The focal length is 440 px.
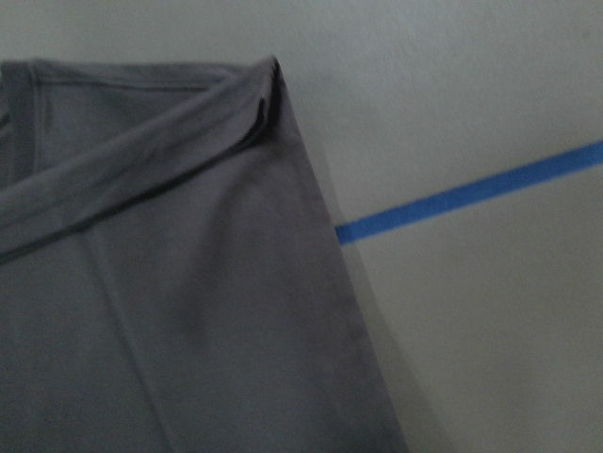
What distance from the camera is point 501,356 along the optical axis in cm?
19.6

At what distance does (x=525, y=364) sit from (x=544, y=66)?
0.133m

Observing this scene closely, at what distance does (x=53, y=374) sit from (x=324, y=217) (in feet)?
0.576

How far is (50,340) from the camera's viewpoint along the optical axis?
0.244 metres

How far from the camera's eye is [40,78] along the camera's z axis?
0.250 metres

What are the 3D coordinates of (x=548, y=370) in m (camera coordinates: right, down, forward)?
(0.108, 0.064, 0.191)

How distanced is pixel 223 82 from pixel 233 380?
151 mm

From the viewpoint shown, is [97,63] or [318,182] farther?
[97,63]

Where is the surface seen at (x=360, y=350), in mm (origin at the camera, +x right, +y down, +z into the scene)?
(28, 60, 208)

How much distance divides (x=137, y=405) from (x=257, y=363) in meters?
0.072

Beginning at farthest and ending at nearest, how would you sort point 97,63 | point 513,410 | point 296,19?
point 97,63 > point 296,19 > point 513,410

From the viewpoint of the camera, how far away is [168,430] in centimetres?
22.7

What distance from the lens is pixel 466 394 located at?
0.651 feet

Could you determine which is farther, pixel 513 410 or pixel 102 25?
pixel 102 25

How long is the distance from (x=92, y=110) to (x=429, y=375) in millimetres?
223

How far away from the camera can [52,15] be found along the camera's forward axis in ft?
0.822

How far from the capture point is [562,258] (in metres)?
0.191

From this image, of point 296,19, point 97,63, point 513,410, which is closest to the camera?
point 513,410

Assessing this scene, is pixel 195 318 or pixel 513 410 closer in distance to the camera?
pixel 513 410

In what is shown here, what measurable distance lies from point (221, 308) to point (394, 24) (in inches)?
6.40

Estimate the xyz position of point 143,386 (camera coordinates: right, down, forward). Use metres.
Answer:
(-0.084, 0.085, 0.230)

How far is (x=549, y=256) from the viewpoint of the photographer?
0.192 m

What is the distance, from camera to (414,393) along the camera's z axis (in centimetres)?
20.3
